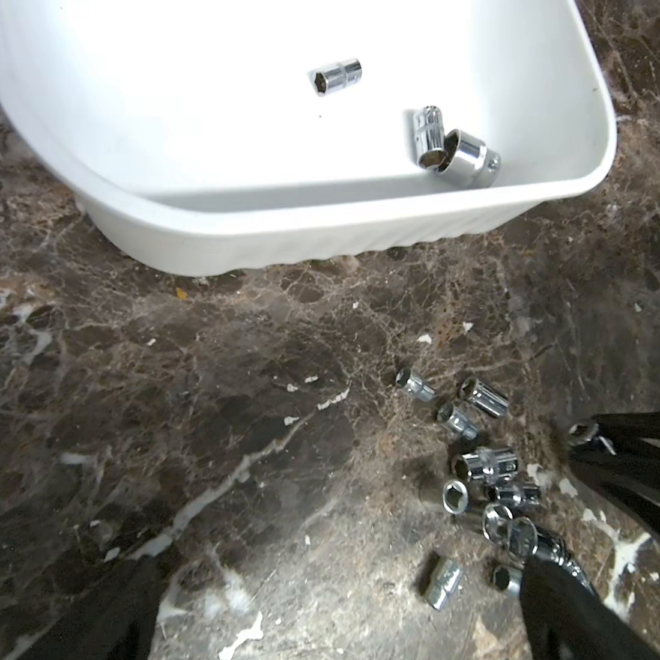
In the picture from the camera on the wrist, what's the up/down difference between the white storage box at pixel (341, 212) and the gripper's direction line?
Just 7 centimetres up.
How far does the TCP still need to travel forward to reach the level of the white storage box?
Estimated 7 centimetres.
